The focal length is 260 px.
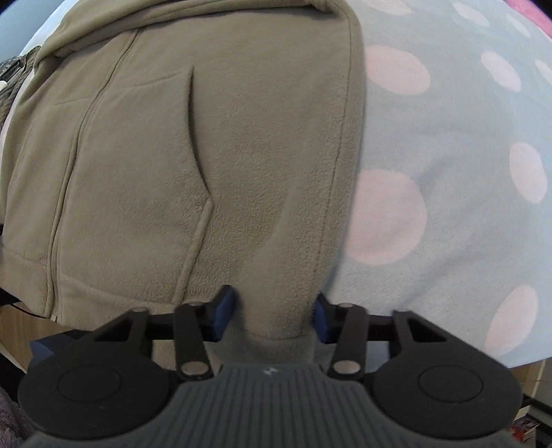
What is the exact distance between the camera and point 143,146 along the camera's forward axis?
0.586ft

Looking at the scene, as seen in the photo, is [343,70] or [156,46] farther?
[156,46]

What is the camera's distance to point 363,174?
0.173 metres

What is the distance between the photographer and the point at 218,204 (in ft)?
0.548

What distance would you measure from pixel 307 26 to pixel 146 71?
16.6 cm

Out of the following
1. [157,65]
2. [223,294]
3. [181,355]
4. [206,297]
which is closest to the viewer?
[181,355]

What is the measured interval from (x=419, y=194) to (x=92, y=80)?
363 mm

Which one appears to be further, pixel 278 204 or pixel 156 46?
pixel 156 46

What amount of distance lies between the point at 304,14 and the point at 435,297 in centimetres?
28.4

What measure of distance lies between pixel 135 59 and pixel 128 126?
10.5 cm

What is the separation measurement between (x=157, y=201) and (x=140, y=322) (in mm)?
113

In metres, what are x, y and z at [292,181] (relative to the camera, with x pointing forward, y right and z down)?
(0.162, 0.012, -0.032)

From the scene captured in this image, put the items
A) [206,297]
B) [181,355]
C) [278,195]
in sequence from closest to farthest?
[181,355] → [206,297] → [278,195]

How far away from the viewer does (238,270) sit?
147 mm

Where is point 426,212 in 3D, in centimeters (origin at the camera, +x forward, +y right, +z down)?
(16.3, 11.1, -1.5)

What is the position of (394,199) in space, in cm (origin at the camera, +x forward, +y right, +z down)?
(16.8, 8.6, -2.3)

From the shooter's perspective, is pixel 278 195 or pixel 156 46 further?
pixel 156 46

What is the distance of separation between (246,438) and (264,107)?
7.66 inches

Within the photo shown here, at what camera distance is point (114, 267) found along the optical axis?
0.540ft

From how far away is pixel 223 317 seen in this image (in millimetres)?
107

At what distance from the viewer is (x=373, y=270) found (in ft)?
0.531

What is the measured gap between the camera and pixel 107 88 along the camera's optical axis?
0.204 metres

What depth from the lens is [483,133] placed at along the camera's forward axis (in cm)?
16.5
